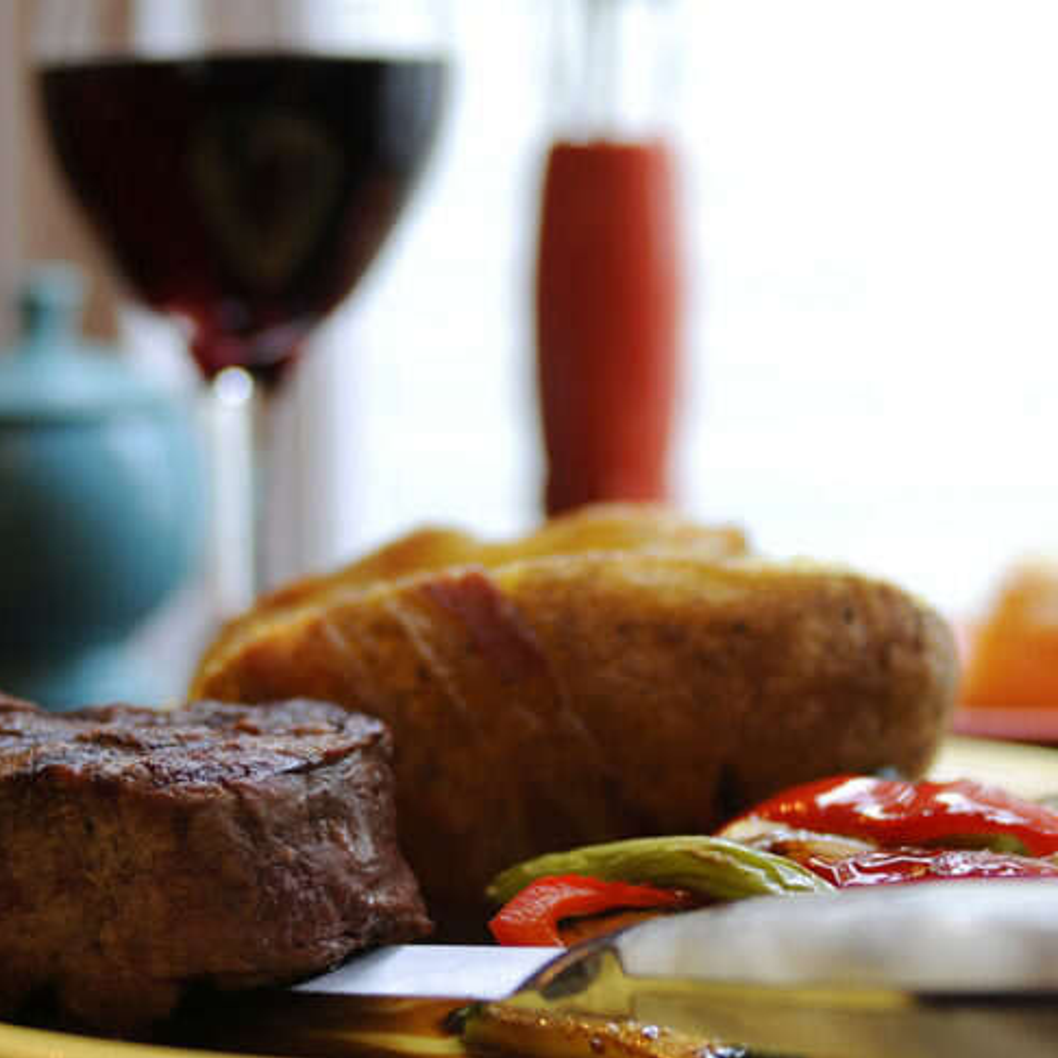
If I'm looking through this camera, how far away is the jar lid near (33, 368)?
77.3 cm.
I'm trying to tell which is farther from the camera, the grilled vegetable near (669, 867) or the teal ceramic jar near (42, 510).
The teal ceramic jar.
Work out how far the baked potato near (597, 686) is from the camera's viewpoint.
49.0 cm.
